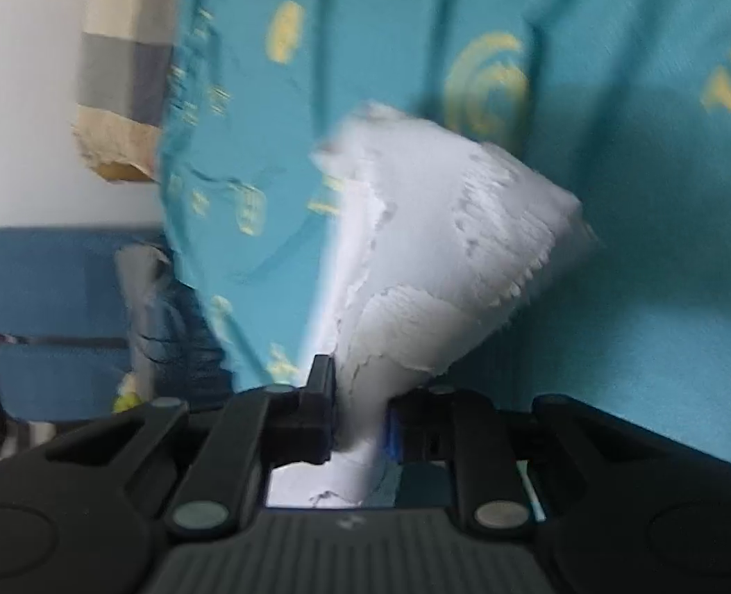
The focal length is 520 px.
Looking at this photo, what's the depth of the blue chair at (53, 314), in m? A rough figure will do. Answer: About 1.36 metres.
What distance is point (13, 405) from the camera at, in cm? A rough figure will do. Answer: About 142 centimetres.
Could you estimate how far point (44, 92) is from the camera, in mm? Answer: About 1056 millimetres.
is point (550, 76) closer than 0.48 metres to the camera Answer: Yes.
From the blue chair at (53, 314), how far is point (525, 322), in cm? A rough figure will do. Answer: About 153 centimetres.
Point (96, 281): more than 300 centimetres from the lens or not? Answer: No.
